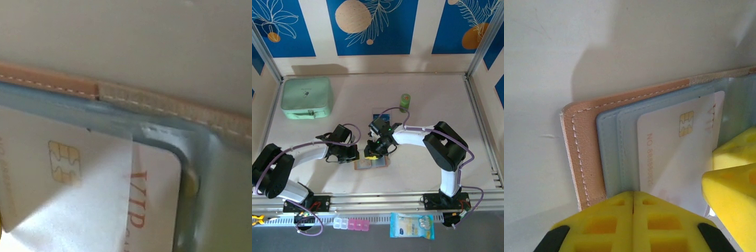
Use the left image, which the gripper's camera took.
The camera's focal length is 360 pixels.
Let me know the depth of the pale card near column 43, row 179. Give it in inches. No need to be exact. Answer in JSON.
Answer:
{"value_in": 4}
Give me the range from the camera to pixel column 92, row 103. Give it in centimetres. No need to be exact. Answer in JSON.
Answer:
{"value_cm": 8}
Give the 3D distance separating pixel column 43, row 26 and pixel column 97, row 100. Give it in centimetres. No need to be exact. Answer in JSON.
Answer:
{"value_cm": 2}
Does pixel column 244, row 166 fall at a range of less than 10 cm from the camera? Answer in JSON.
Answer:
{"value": true}
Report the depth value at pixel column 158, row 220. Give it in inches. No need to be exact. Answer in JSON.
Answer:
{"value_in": 3}
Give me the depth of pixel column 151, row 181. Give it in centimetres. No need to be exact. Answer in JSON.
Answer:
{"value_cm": 7}
